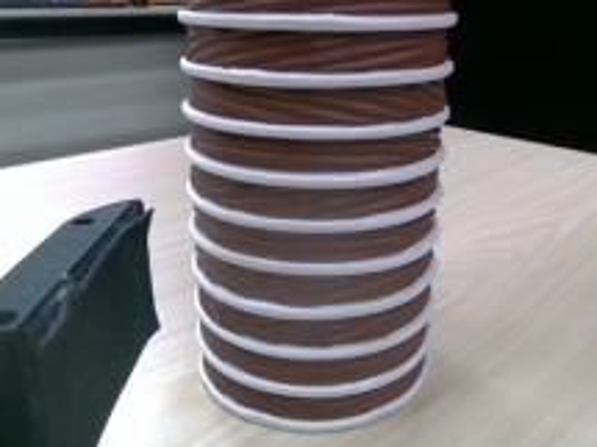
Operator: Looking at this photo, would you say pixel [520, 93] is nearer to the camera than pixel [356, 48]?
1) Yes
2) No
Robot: 2)
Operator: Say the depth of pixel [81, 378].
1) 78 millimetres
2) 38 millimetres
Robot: 1)
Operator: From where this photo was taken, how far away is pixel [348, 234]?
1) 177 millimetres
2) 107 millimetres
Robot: 1)
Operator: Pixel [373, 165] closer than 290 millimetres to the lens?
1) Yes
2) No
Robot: 1)
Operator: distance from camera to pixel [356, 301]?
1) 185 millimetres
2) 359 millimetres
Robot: 1)
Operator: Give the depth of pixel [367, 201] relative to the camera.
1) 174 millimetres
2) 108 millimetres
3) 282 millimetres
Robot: 1)
